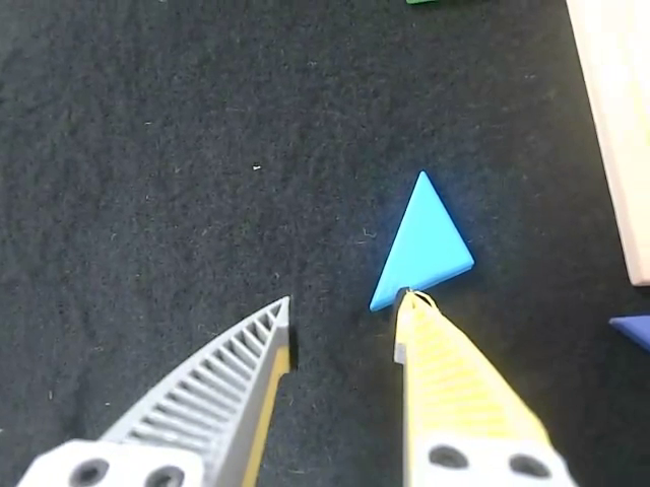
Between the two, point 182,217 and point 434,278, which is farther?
point 182,217

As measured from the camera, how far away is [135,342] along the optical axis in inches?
6.47

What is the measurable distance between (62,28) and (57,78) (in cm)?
2.6

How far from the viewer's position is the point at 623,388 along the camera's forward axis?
0.126 m

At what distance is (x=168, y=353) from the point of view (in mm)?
160

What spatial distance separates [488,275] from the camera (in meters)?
0.141

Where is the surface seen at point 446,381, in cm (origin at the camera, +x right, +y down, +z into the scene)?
(2.8, 3.0, 9.7)

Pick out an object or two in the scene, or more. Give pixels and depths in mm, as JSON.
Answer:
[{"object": "small blue triangle", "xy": [426, 247], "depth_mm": 140}]

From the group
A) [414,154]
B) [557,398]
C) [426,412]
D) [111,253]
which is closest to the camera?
[426,412]

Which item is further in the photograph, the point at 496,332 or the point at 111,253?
the point at 111,253

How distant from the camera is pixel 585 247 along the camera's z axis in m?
0.136

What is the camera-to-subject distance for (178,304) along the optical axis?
0.537 feet

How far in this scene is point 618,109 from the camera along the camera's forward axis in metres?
0.142

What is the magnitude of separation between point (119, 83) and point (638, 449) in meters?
0.219

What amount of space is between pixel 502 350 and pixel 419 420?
0.060 metres

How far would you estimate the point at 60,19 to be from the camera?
21.3cm

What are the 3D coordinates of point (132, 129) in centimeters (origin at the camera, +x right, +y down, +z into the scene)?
(-7.3, -4.4, 18.7)

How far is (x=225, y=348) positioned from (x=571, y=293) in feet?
0.324
